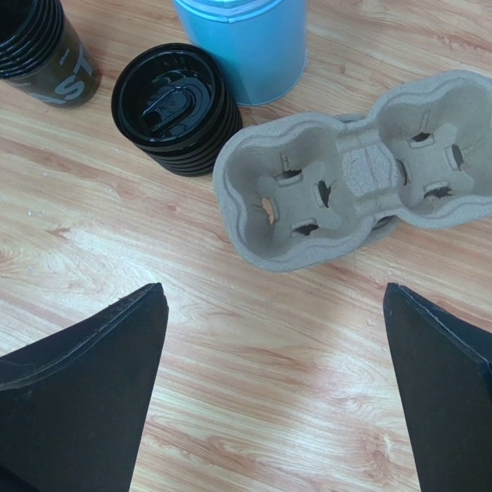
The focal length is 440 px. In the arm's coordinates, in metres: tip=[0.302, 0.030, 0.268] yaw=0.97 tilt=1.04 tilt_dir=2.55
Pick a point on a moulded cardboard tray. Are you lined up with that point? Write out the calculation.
Moulded cardboard tray: pixel (373, 169)
Going straight down, the gripper lands at: (283, 307)
Gap right in the picture ≈ 0.062 m
Gap up in the picture ≈ 0.091 m
Picture right, in the arm's axes = (cos(yaw), sin(yaw)) = (cos(0.97), sin(0.97)) = (0.565, 0.825)
Picture up, in the arm's axes = (-sin(yaw), cos(yaw)) = (-0.825, 0.565)
Move = gap right × picture right + gap up × picture up = 0.062 × (0.565, 0.825) + 0.091 × (-0.825, 0.565) = (-0.040, 0.103) m
New position = tip + move = (0.302, 0.030) + (-0.040, 0.103) = (0.262, 0.133) m
Distance to move = √((-0.040)² + 0.103²) = 0.110 m
Lined up (within 0.02 m)? 0.110 ≥ 0.02, so no
